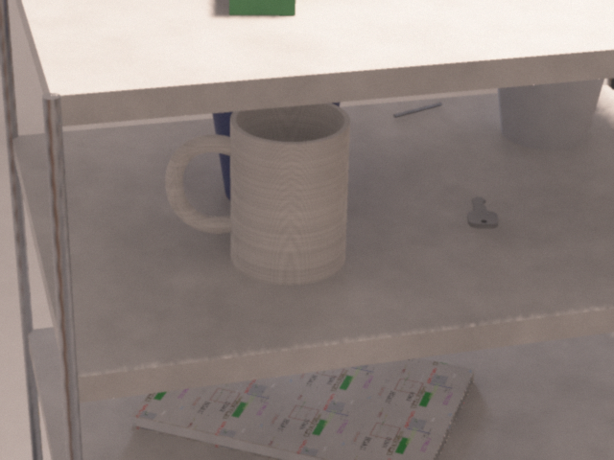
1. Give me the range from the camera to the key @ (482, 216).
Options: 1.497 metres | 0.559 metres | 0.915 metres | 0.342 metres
0.915 metres
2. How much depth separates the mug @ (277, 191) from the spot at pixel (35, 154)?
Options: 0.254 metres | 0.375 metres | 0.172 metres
0.172 metres
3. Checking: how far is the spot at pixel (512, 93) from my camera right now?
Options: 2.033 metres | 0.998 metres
0.998 metres
